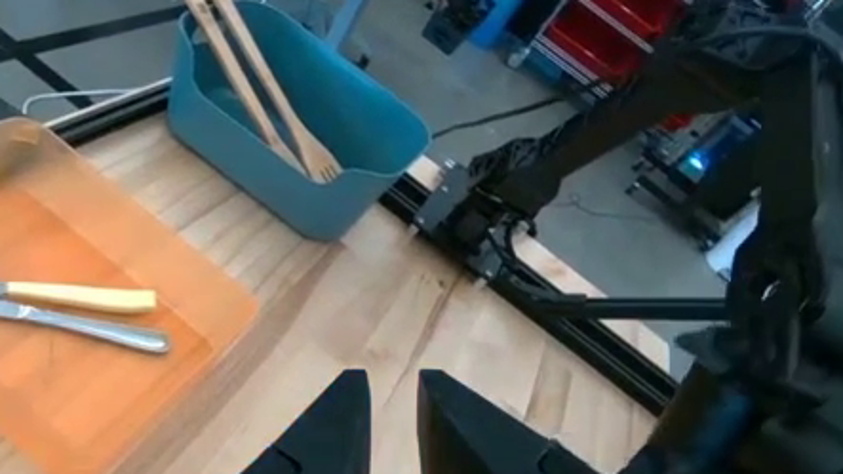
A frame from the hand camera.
Left or right of the gripper: the knife at <103, 299>? -> Left
How far does the hand need to go straight ahead to be even with the knife at <103, 299>? Give it in mm. -> 356 mm
